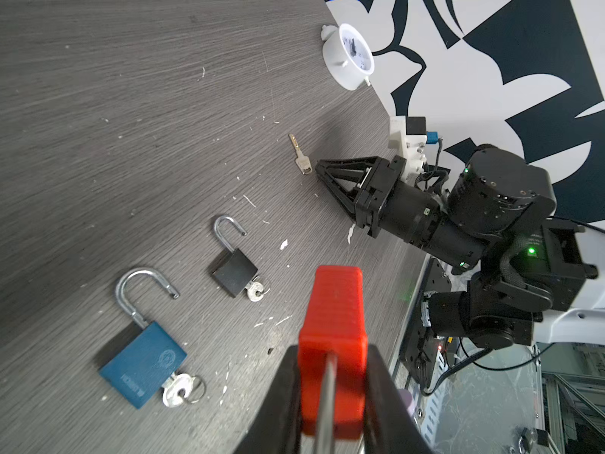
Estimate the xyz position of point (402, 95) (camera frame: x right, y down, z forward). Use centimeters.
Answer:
(22.1, -27.0, 52.7)

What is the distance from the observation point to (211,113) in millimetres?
270

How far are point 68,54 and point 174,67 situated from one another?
7.5cm

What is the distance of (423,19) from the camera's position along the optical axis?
0.434m

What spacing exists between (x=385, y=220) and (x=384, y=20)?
0.428 m

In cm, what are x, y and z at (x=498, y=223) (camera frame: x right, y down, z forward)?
(16.7, -0.3, 19.8)

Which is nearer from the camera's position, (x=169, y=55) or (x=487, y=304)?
(x=169, y=55)

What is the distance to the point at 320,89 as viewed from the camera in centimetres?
38.8

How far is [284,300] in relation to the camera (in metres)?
0.269

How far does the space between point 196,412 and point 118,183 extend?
17.3cm

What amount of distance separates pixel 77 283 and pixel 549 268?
0.376 meters

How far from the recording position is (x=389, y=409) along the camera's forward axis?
63mm

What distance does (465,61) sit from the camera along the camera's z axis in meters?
0.431

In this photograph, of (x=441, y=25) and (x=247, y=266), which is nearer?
(x=247, y=266)

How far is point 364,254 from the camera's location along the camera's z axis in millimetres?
357

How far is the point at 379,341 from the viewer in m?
0.334

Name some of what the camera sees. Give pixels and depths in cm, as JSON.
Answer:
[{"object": "red padlock", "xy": [331, 310], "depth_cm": 8.6}]
